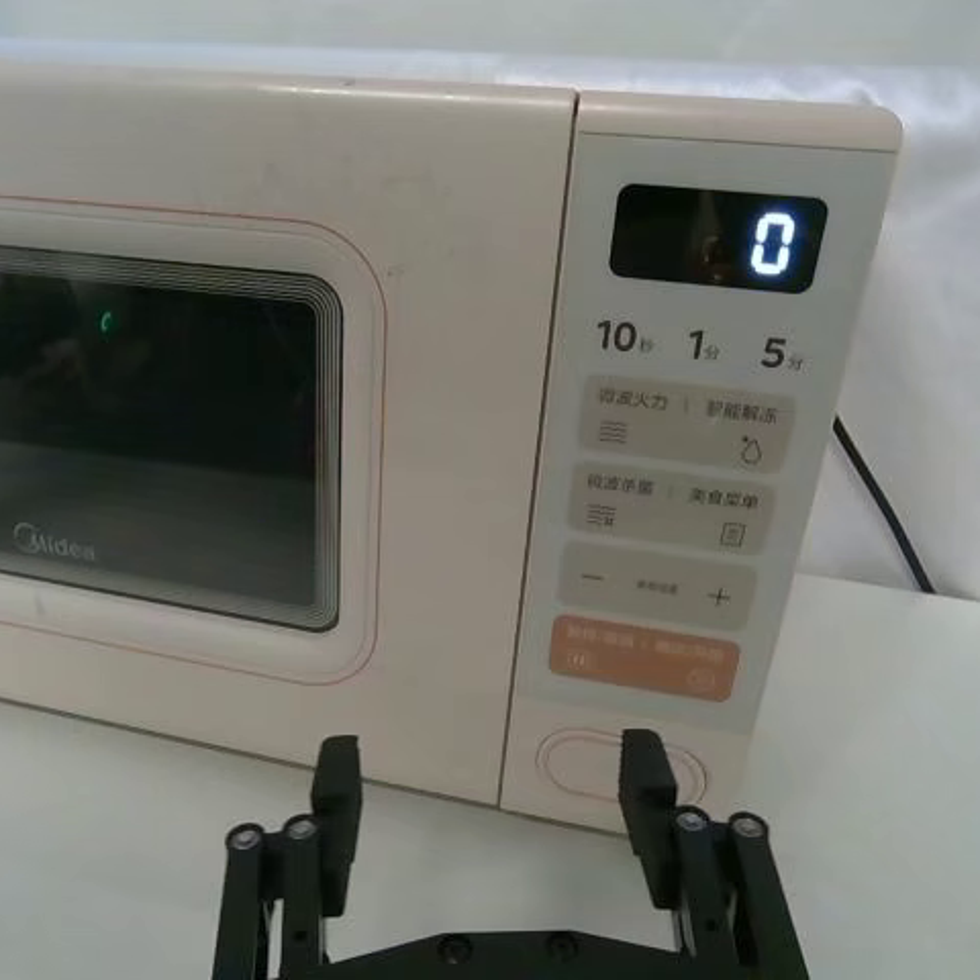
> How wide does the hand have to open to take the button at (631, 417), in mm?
Something like 21 mm.
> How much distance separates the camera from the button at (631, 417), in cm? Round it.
The button at (631, 417) sits about 23 cm away.
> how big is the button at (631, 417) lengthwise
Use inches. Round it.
That's around 2 in.
